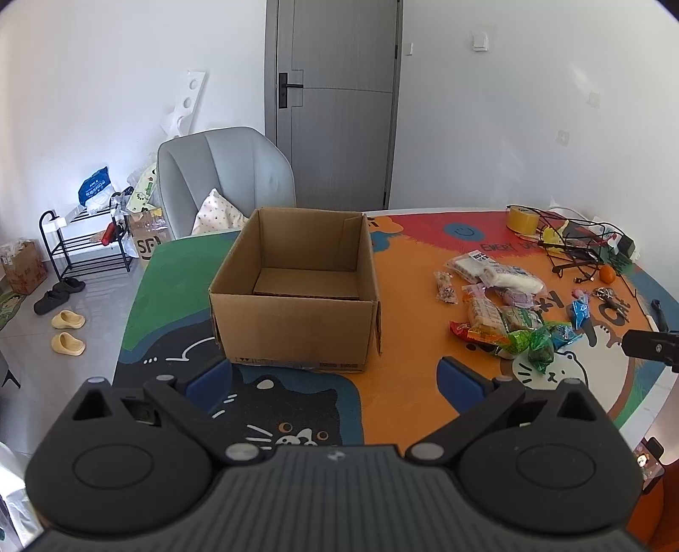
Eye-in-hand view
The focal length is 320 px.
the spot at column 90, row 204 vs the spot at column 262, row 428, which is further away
It's the spot at column 90, row 204.

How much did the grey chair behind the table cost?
I can't tell the chair's price from the photo.

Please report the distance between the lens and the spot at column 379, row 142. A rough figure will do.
That's 2.0 metres.

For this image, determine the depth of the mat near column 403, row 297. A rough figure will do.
Estimated at 0.4 metres.

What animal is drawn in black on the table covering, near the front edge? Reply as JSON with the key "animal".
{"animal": "cat"}

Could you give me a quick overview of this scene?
A robot gripper points toward a table with a colourful cartoon covering, which holds an empty cardboard box, a pile of packaged items and some tangled cables. Behind the table are a grey chair and a closed grey door. A small black rack and some footwear are on the floor to the left.

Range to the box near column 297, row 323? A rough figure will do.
Its depth is about 0.3 metres.

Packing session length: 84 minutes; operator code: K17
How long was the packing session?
The packing session was 84 minutes long.

